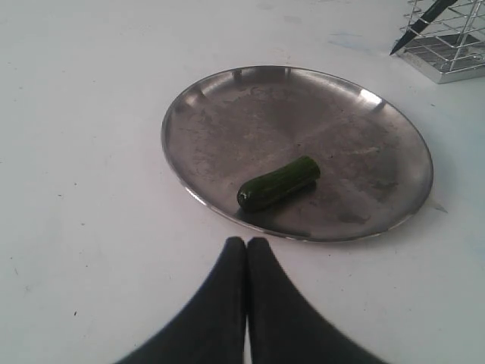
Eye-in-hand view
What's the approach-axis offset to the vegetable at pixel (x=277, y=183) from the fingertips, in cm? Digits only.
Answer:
18.7
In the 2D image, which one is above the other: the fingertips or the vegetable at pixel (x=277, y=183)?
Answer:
the vegetable at pixel (x=277, y=183)
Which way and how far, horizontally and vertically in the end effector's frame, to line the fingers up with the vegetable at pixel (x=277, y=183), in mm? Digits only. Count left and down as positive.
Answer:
(-29, 53)
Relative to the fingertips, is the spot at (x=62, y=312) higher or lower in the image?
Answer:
lower
